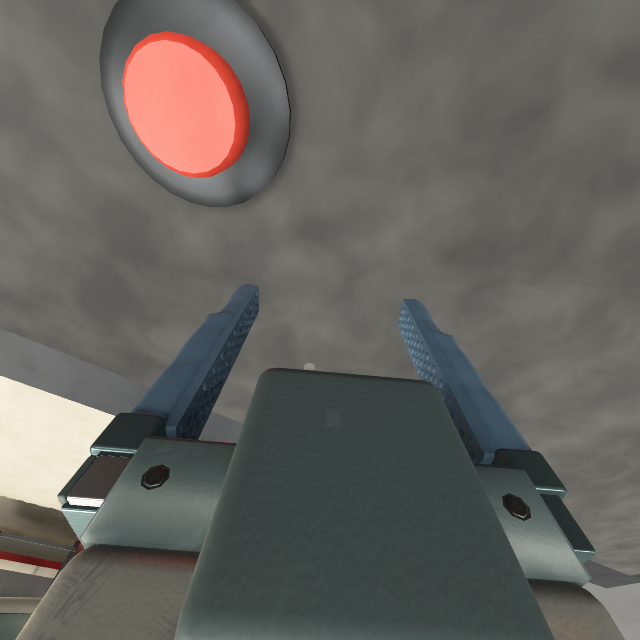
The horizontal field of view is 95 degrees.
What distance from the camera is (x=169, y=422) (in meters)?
0.078

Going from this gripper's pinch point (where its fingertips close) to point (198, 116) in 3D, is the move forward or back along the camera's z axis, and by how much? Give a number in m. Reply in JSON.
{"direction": "back", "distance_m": 0.038}

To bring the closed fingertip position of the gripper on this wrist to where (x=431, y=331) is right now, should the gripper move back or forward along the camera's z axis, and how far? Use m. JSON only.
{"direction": "back", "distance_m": 0.037}

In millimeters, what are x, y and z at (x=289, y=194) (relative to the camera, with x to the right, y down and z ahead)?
(-18, -74, 172)

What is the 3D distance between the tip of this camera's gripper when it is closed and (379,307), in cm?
6.2

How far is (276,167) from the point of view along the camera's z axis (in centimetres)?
15.9

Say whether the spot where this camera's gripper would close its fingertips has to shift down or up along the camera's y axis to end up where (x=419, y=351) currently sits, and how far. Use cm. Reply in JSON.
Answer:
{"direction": "down", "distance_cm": 2.3}

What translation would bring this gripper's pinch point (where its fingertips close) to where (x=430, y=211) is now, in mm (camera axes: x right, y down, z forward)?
(60, -56, 6)

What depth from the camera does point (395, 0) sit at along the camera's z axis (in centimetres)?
12.4

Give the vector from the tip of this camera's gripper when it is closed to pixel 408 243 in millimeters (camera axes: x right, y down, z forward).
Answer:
(51, -40, 19)

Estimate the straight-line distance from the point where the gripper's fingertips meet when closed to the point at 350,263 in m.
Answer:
0.044

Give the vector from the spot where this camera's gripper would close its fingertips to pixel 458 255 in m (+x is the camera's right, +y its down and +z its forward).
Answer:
(0.085, -0.033, 0.022)

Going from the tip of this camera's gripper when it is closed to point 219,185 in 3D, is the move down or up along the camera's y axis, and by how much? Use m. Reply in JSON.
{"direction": "up", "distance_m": 0.066}

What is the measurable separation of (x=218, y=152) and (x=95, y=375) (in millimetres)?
259

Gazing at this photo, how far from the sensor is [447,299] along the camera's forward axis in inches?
8.29

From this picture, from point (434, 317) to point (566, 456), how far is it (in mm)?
264

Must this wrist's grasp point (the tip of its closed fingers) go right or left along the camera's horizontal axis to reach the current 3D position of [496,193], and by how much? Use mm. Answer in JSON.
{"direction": "right", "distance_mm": 95}

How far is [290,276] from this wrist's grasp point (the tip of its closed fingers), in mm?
50

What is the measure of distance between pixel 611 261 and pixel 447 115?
0.146 metres

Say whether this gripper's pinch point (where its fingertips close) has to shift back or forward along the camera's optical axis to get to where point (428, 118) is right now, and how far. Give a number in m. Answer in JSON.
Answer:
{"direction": "back", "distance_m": 0.021}
